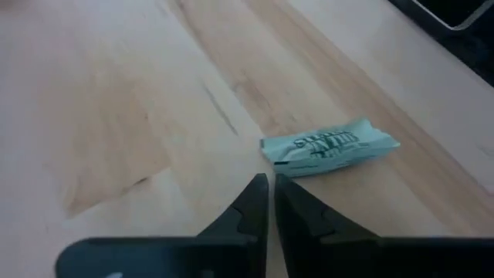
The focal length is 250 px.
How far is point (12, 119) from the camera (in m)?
0.117
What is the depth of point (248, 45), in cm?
15.2
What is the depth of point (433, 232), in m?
0.113
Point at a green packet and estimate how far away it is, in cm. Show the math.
Pixel: (311, 153)
Endpoints: (270, 160), (391, 136)
Apparent size = √((391 − 270)² + (160 − 136)²) = 123 px
True size ≈ 5.8 cm
Distance = focal length × true size ÷ apparent size = 250 × 5.8 ÷ 123 = 11.8 cm
